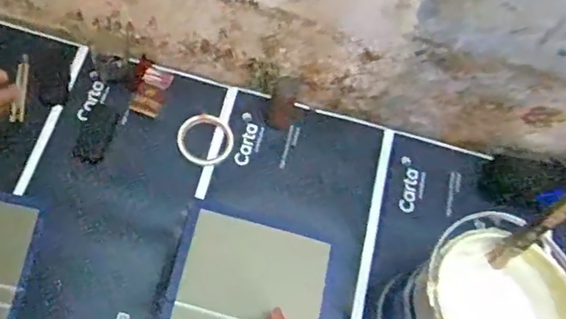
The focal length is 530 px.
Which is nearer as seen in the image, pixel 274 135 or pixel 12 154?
pixel 12 154

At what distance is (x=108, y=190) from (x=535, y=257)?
63.9cm

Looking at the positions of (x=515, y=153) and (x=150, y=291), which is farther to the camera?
(x=515, y=153)

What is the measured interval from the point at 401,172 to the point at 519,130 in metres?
0.20

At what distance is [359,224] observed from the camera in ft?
3.12

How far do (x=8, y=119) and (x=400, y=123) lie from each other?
0.70 m

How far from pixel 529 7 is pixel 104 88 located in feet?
2.15

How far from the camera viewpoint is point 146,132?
90.6cm

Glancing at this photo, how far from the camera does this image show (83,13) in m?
0.90

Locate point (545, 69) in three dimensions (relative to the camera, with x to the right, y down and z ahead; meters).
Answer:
(0.372, -0.128, 0.868)

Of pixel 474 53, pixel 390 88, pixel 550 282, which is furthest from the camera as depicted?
pixel 390 88

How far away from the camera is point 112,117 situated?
2.974 feet

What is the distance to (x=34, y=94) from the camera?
34.90 inches

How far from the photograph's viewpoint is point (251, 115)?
968mm

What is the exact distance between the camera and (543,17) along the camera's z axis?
0.78 m

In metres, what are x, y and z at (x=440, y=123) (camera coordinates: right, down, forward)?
(0.268, -0.062, 1.012)

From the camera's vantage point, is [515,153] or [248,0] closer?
[248,0]

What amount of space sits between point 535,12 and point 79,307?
75.9 cm

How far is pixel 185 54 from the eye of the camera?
3.124 ft

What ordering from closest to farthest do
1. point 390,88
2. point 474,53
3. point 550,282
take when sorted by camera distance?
1. point 550,282
2. point 474,53
3. point 390,88

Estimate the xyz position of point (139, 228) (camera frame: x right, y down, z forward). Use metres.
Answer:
(-0.242, 0.116, 0.848)

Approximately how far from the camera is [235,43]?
2.986 ft

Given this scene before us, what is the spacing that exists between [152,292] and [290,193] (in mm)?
297
